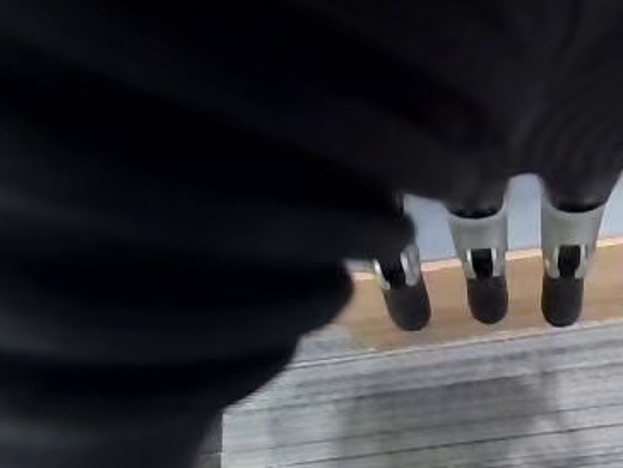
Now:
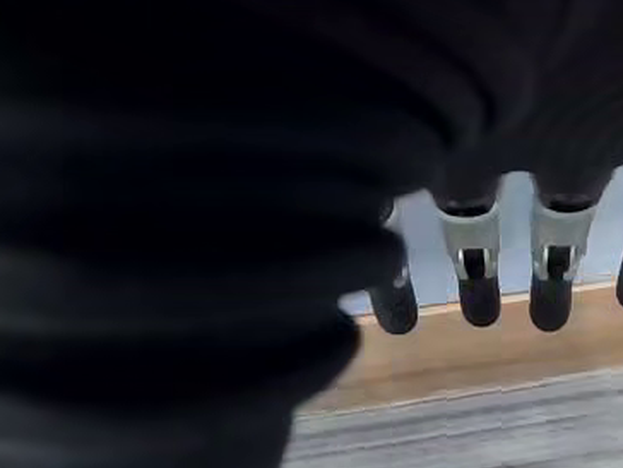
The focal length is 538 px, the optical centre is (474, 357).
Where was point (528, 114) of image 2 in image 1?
on the gripper
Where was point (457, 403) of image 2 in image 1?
[515, 343]
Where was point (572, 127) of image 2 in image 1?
on the gripper
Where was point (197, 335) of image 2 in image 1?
on the gripper
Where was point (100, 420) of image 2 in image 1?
on the gripper
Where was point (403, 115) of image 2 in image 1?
on the gripper
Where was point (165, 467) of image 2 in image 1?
on the gripper
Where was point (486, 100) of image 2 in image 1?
on the gripper
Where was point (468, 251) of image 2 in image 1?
on the gripper
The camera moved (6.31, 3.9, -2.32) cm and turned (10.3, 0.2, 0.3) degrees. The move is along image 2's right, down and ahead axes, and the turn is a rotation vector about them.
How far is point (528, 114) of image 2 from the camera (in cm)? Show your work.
Match in image 1: it moves with the camera, so can't triangulate
Depth ≈ 8.1 cm
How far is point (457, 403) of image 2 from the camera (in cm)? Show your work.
Match in image 1: (515, 343)
Lens distortion: small
With the camera's turn undone = (515, 343) rotated by (-10.3, -0.2, -0.3) degrees = (514, 440)
Disparity in x = 514 − 457 = 57 px
Pixels from centre = 514 − 474 = 40 px
Depth = (focal length × move right − pixels from centre × move ahead) ÷ disparity = (538 × 6.31 − 40 × (-2.32)) ÷ 57 = (3394.78 − (-92.8)) ÷ 57 = 3487.58 ÷ 57 = 61.2 cm
